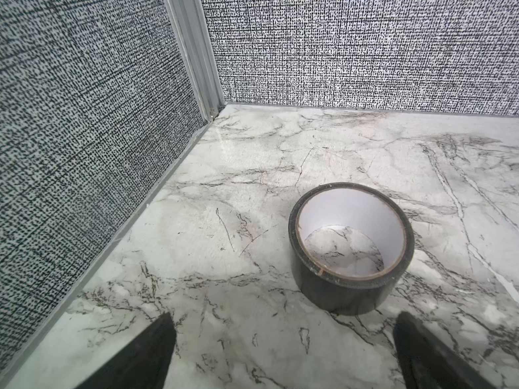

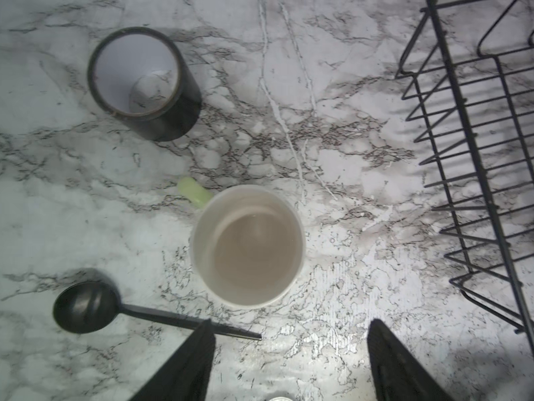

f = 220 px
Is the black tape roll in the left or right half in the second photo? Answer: Left.
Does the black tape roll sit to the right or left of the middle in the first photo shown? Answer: Right.
